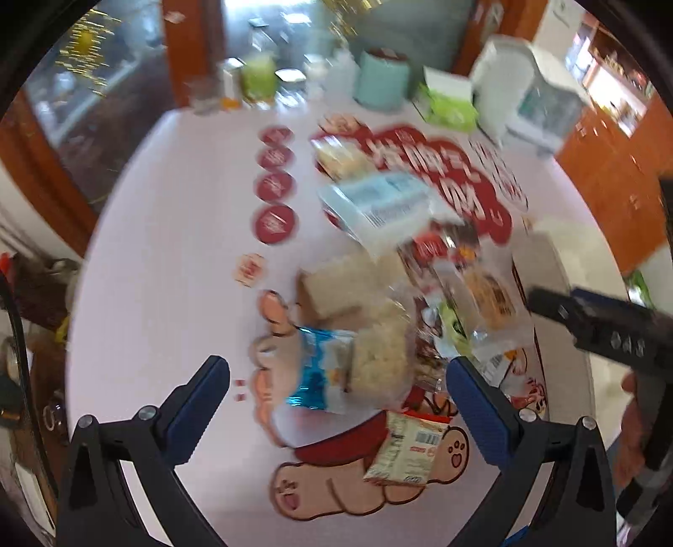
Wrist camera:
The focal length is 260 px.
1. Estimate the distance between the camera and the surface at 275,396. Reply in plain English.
Relative to the camera, the surface at 275,396 sits at a depth of 222 mm.
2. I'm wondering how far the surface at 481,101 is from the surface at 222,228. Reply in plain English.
The surface at 222,228 and the surface at 481,101 are 644 mm apart.
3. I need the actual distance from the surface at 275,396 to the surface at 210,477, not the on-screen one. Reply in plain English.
The distance separating the surface at 275,396 and the surface at 210,477 is roughly 114 mm.
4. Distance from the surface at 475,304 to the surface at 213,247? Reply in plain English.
In the real scene, the surface at 213,247 and the surface at 475,304 are separated by 292 mm, point to point.
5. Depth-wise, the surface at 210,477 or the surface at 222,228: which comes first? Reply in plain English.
Comparing the surface at 210,477 and the surface at 222,228, the smaller distance from the camera belongs to the surface at 210,477.
